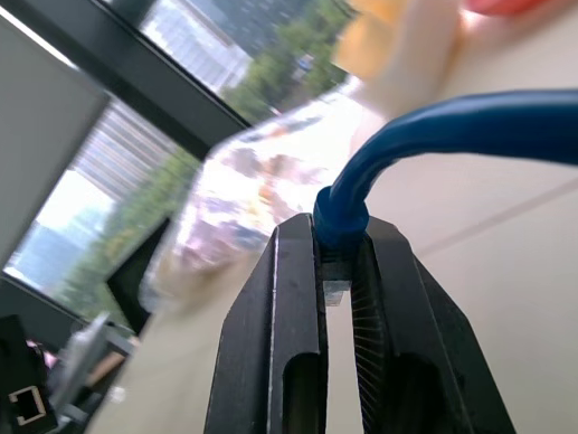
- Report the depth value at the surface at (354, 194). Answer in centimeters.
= 6.9
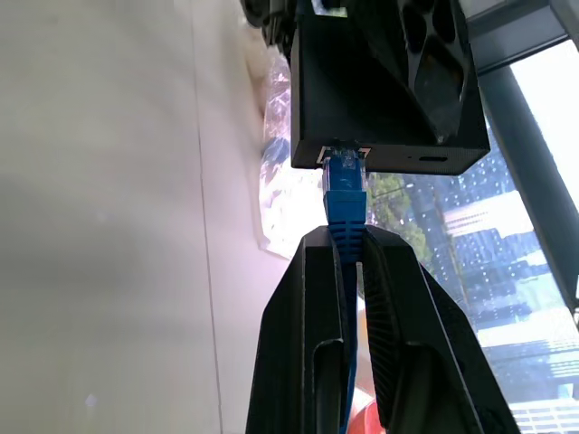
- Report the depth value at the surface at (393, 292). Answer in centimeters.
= 6.6
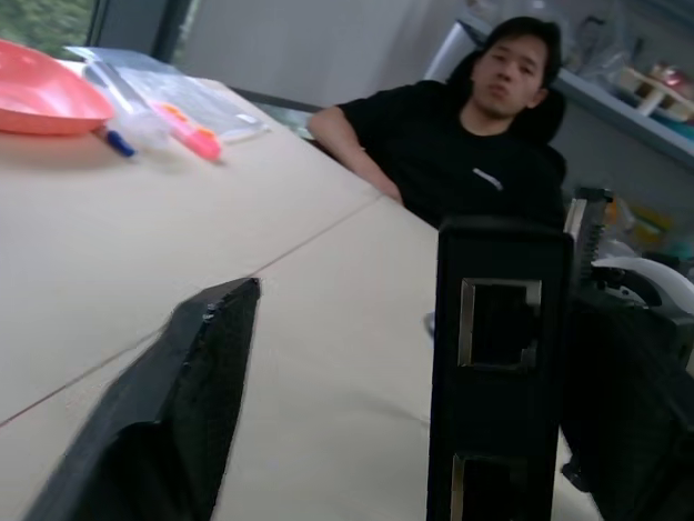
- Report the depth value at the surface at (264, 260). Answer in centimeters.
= 40.6
